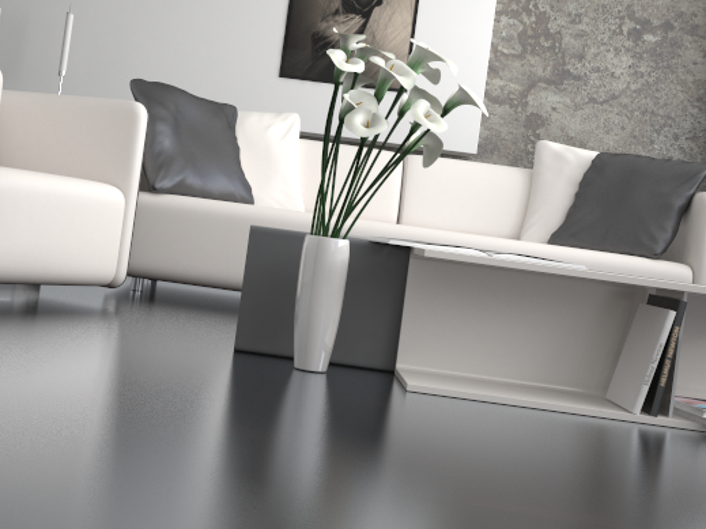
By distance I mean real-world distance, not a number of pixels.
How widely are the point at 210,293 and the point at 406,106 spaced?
2.39 m

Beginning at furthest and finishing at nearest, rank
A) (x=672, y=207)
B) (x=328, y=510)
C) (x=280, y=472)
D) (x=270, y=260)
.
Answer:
(x=672, y=207) > (x=270, y=260) > (x=280, y=472) > (x=328, y=510)

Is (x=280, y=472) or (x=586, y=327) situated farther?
(x=586, y=327)

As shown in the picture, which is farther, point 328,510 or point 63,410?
point 63,410

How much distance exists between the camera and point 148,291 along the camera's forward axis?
15.0 feet

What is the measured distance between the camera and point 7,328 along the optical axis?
277 centimetres

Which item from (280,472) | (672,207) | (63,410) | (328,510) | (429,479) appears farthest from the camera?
(672,207)

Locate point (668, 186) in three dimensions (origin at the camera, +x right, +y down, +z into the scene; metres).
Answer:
(1.22, -0.30, 4.74)

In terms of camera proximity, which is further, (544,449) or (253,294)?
(253,294)

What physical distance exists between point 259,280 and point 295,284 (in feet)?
0.30

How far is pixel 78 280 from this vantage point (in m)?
3.62

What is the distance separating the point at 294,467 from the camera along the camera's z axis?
5.46ft

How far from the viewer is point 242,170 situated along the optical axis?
4.85 metres

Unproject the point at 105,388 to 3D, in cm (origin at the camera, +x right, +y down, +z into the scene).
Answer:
(-44, 22, 210)

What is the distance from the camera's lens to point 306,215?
14.7 ft

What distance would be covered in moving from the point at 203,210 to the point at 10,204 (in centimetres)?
125

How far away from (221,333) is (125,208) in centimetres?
68

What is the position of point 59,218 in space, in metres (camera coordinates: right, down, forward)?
(-0.86, -0.14, 3.47)

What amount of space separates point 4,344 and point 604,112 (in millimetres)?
5328

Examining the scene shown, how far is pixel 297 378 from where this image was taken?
103 inches

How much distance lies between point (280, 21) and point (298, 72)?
32cm

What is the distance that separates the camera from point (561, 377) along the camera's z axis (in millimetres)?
2975

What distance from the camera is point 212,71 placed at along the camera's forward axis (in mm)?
6881
